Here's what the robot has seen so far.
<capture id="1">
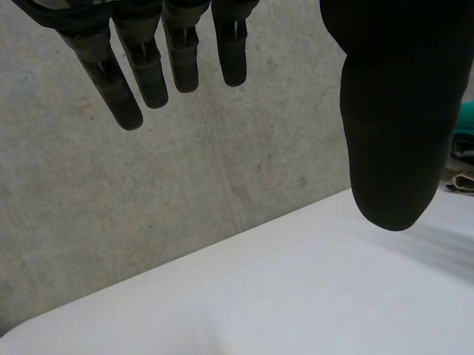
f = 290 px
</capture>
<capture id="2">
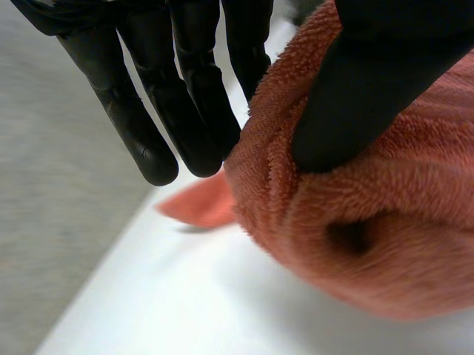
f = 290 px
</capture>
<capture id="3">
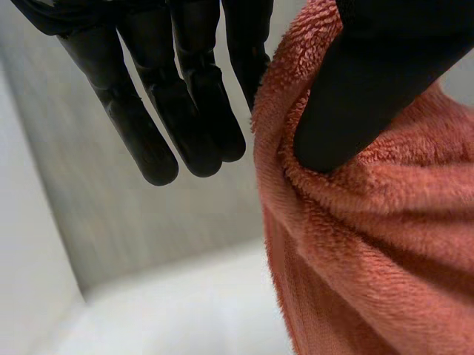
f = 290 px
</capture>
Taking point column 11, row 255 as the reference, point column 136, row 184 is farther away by 166 mm.
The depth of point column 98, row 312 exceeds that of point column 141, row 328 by 88 mm.
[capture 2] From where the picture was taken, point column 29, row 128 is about 581 mm away.
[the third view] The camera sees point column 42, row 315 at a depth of 441 mm.
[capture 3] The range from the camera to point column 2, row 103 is 480 mm.
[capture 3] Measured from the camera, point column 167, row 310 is 483 mm away.
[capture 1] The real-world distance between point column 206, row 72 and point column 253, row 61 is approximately 126 mm.
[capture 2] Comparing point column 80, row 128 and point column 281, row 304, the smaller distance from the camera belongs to point column 281, row 304.
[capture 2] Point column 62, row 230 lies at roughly 613 mm from the camera.
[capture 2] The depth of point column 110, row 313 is 450 mm.
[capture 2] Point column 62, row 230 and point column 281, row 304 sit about 554 mm from each other.
